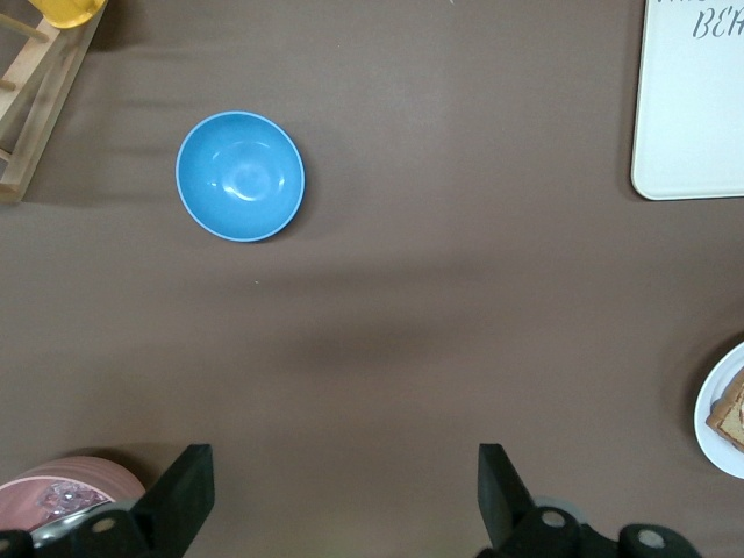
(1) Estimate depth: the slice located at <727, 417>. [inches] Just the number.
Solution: 23
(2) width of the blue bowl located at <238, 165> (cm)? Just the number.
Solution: 13
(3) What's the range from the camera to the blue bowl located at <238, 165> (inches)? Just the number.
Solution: 20
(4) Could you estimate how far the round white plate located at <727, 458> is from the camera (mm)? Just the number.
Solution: 599
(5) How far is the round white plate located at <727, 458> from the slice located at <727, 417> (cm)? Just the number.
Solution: 6
